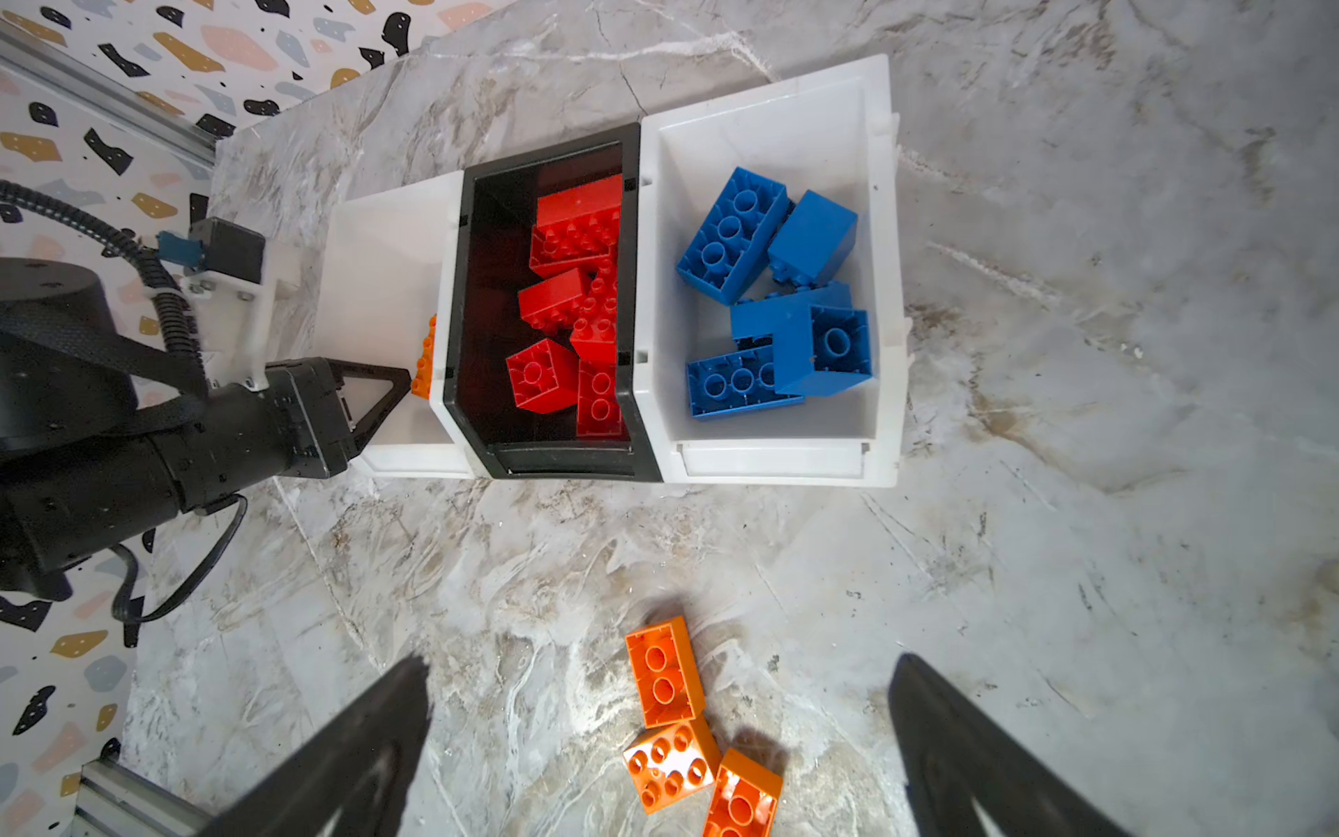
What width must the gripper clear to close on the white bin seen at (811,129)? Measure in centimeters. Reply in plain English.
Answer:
11.9 cm or so.
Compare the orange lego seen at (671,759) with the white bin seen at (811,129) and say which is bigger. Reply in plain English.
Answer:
That's the white bin.
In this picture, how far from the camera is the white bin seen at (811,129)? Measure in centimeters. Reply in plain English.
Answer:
24.1 cm.
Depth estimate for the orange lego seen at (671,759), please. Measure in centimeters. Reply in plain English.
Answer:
Approximately 26.2 cm.
